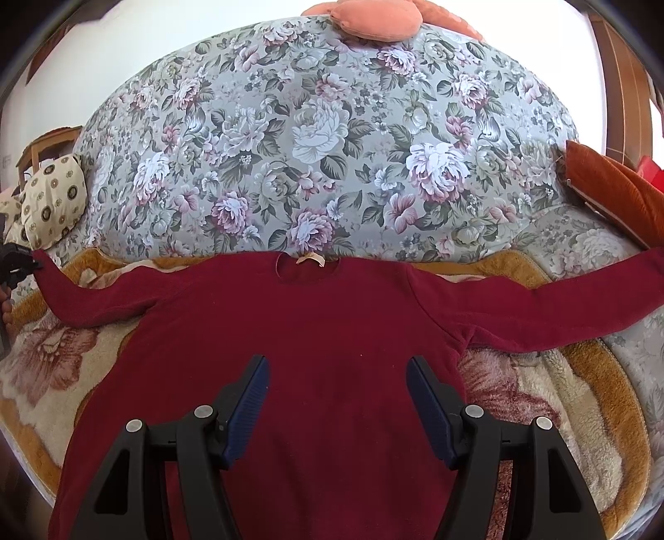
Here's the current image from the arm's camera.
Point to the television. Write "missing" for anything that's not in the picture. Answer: missing
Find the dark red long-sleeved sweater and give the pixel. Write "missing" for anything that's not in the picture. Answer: [315, 332]
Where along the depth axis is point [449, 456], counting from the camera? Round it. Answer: 6 centimetres
